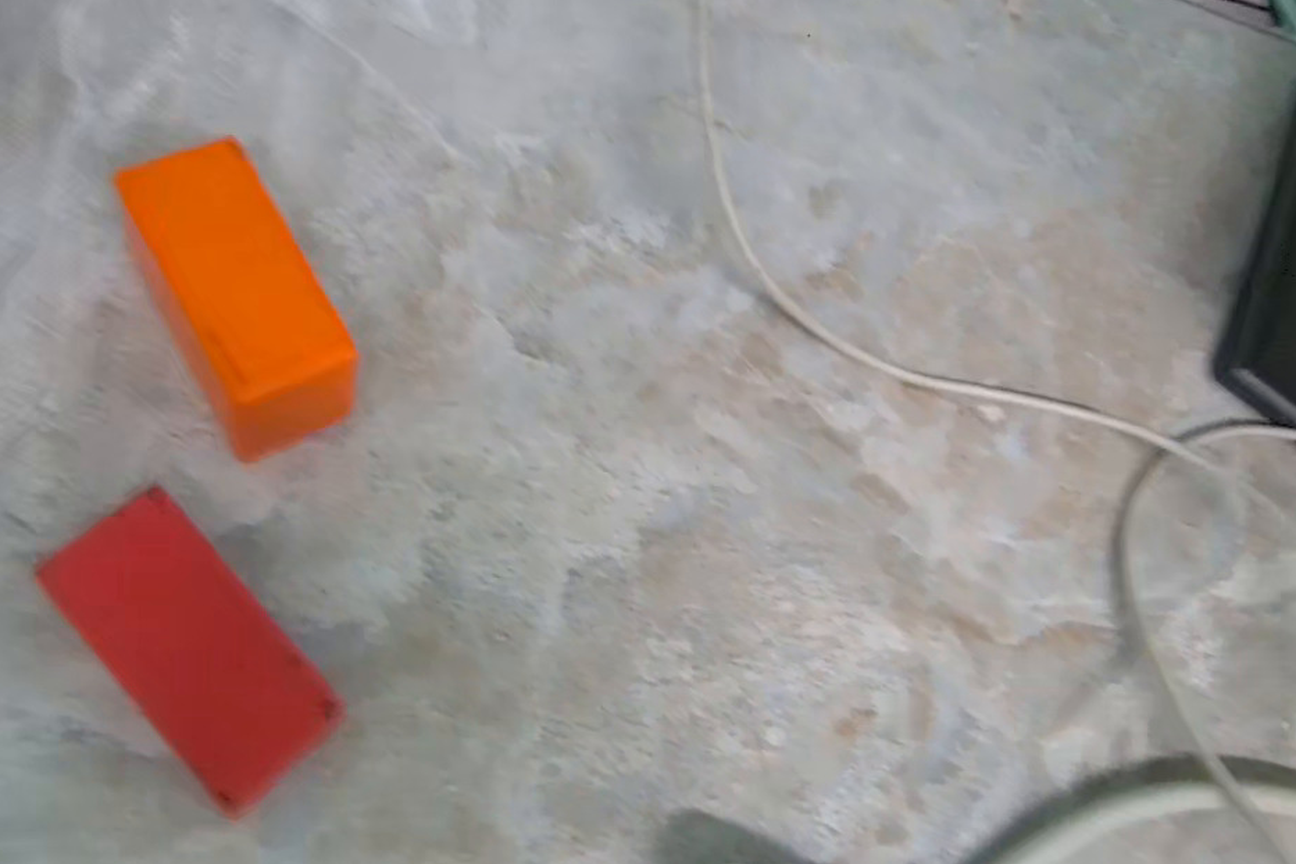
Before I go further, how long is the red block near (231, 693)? 6.1cm
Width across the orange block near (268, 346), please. 3.1cm
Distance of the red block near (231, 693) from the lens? 18.3cm
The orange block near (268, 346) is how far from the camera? 19.6cm
